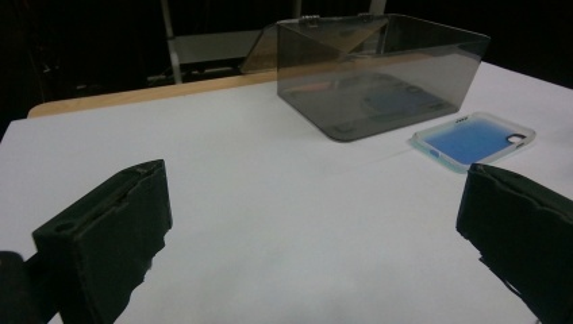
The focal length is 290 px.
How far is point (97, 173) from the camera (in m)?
0.276
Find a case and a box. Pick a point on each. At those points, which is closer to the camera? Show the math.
Case: pixel (479, 138), depth ≈ 35.8 cm
Box: pixel (376, 70), depth ≈ 29.4 cm
Compare the depths: 29.4 < 35.8
Closer to the camera: box
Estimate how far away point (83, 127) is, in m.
0.340
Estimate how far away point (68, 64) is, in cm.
155.1
